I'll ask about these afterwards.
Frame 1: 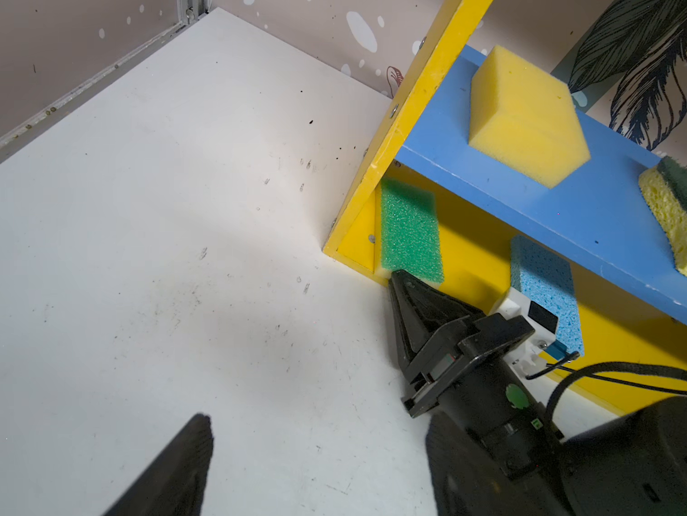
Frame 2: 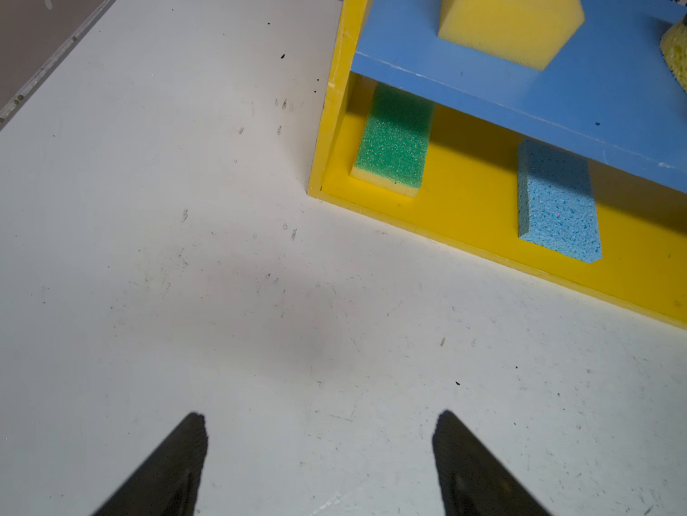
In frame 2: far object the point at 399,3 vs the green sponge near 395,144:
the green sponge near 395,144
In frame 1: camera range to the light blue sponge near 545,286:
37.2 centimeters
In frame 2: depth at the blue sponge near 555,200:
33.3 centimeters
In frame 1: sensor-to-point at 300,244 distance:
31.1 centimeters
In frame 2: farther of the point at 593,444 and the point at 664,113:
the point at 593,444
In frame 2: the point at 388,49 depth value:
18.0 centimeters
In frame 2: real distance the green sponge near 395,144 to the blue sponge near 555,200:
17.4 centimeters
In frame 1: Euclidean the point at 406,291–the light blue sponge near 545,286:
20.0 centimeters
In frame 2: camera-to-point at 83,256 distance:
23.2 centimeters
